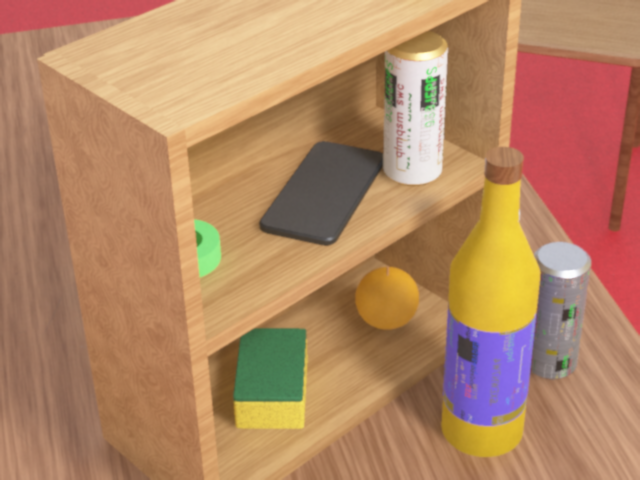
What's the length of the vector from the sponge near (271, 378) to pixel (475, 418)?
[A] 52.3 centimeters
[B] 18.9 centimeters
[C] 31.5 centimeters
[B]
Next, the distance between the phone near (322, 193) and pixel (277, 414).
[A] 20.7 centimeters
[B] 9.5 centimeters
[A]
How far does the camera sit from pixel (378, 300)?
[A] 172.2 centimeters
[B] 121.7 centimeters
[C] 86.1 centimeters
[B]
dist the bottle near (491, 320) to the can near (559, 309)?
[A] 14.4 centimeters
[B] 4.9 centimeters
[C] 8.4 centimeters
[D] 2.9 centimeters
[A]
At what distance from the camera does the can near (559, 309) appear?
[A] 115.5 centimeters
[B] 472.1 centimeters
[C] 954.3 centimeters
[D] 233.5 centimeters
[A]
